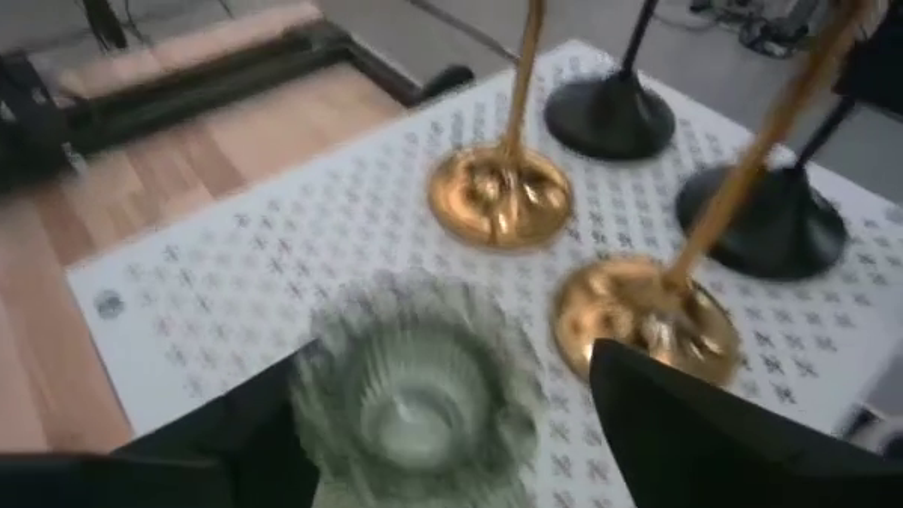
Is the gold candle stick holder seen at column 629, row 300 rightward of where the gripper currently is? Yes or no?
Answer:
yes
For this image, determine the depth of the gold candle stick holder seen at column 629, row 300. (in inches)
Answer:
Somewhere near 6.8 inches.
